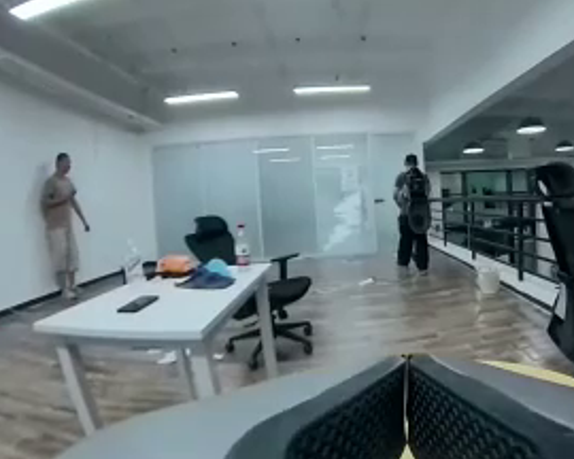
> How far apart, point to point, are the white table at <147, 313> and point <368, 32>?
1. 3.19m
2. 5.01m
3. 12.38m
4. 7.87m
2. 5.01m
> How far apart, point to point, are point <349, 28> and point <132, 158>?
1. 4.57m
2. 2.24m
1. 4.57m
> How far apart, point to point, are point <311, 343> and point <436, 66>?
1. 9.36m
2. 4.70m
2. 4.70m
